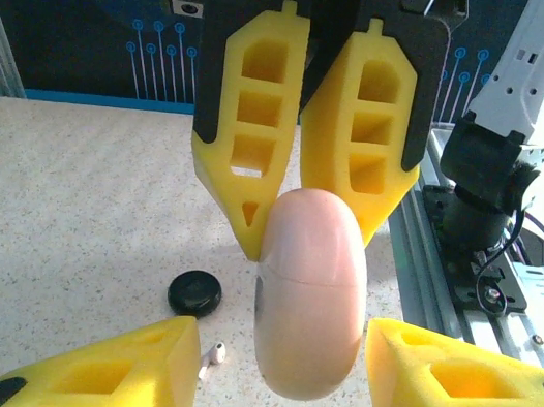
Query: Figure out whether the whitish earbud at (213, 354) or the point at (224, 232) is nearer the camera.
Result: The whitish earbud at (213, 354)
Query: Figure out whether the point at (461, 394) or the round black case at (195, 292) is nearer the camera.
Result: The point at (461, 394)
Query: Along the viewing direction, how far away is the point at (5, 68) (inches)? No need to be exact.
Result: About 29in
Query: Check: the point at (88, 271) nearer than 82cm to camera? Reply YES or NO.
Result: YES
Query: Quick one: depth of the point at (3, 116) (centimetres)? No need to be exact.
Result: About 66cm
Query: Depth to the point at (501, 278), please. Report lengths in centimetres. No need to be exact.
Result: About 40cm
